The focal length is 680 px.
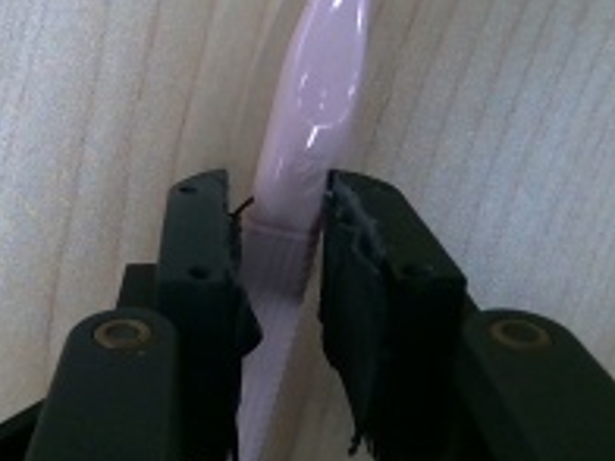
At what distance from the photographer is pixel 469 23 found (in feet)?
0.356

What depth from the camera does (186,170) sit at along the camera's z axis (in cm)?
10.7

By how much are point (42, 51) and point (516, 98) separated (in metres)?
0.074

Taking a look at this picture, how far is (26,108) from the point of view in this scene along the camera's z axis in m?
0.101

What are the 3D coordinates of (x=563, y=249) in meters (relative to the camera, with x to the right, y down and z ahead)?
(0.042, 0.003, 0.121)

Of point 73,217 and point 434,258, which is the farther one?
point 73,217

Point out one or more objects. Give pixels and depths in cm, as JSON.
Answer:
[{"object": "pink handle", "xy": [315, 92], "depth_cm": 9.5}]

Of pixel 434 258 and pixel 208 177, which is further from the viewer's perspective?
pixel 208 177

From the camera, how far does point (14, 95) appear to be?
10.0cm

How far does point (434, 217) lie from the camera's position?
11.6 centimetres

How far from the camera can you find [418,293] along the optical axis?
0.076m

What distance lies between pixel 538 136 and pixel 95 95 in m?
0.071

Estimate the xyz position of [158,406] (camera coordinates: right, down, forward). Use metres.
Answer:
(-0.014, 0.016, 0.061)

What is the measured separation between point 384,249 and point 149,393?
3.1 centimetres

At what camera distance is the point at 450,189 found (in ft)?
0.377

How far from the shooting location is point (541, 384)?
68 millimetres

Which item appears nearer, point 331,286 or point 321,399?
point 331,286

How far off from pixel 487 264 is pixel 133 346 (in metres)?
0.070
